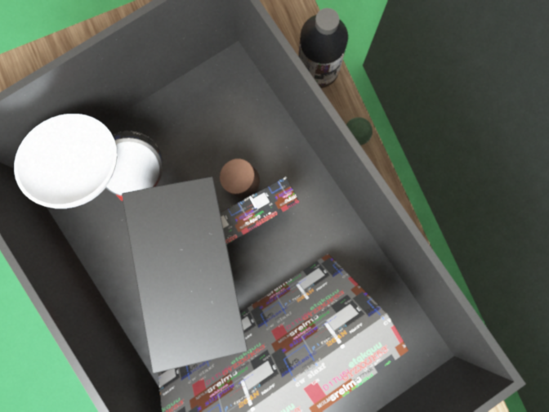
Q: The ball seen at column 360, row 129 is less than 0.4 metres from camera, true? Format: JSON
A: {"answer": false}
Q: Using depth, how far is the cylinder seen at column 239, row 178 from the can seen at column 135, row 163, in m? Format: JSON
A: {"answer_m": 0.143}
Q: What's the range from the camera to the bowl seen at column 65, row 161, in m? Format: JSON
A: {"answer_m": 0.747}
